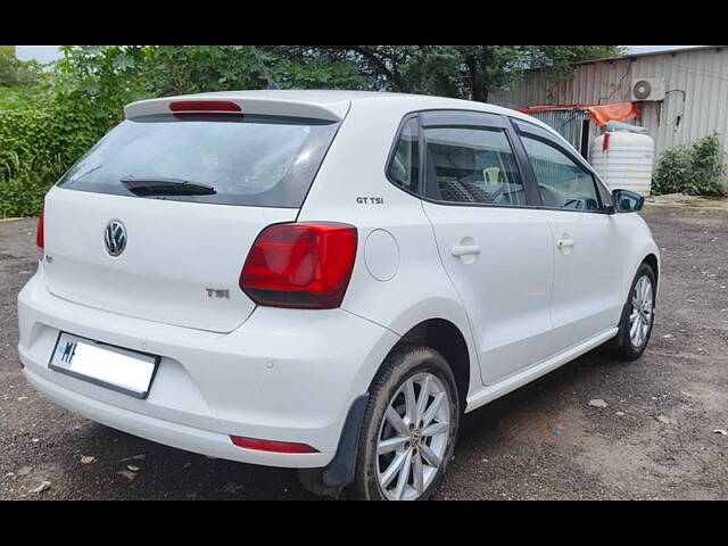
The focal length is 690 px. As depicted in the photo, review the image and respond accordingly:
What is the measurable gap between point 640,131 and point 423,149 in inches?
557

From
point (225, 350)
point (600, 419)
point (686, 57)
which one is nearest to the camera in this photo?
point (225, 350)

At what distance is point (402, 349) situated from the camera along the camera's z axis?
259 cm

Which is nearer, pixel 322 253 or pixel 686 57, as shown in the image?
pixel 322 253

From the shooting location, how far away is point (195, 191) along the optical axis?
2.44m

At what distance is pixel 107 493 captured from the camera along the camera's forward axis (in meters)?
2.88

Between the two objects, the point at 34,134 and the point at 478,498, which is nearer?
the point at 478,498

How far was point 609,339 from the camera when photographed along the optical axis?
451 cm

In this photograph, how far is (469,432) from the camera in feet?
11.8

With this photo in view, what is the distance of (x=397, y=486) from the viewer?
2.65 meters

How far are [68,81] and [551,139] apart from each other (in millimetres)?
9198

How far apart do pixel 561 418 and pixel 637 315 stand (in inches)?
52.0

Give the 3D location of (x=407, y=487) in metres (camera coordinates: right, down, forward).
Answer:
(0.17, 0.85, 2.72)

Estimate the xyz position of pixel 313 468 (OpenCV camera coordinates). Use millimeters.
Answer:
(-170, 655, 2312)

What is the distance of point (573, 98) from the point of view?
17797 millimetres

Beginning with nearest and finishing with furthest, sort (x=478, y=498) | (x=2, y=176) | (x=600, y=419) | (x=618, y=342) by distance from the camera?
(x=478, y=498), (x=600, y=419), (x=618, y=342), (x=2, y=176)

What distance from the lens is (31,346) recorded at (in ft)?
9.09

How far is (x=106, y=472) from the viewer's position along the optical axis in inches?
120

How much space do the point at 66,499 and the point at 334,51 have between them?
14.3 meters

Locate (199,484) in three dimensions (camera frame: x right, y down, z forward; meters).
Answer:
(-0.71, 0.91, 2.97)

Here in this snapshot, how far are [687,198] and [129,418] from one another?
587 inches

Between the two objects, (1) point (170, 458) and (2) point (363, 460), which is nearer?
(2) point (363, 460)

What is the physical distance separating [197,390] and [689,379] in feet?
11.4
